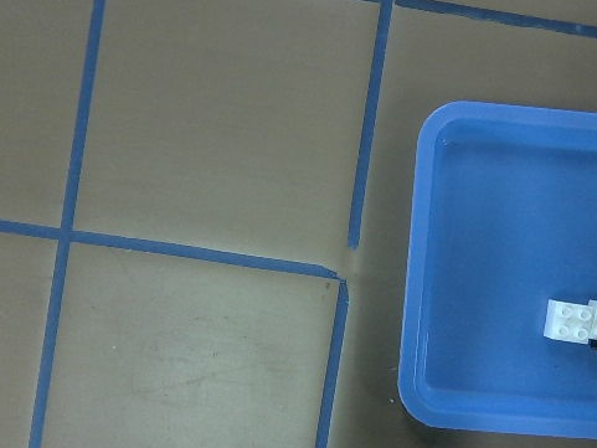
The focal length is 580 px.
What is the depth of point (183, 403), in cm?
49.0
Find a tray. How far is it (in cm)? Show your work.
Position in the image: (543, 204)
Endpoints: (568, 435), (595, 114)
Apparent size = sqrt((595 - 568)**2 + (435 - 114)**2) = 322 px
Real size ~ 26.1 cm
Distance from the camera = focal length * real size / apparent size = 580 * 26.1 / 322 = 47.0 cm
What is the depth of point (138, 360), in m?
0.488
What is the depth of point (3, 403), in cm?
48.5
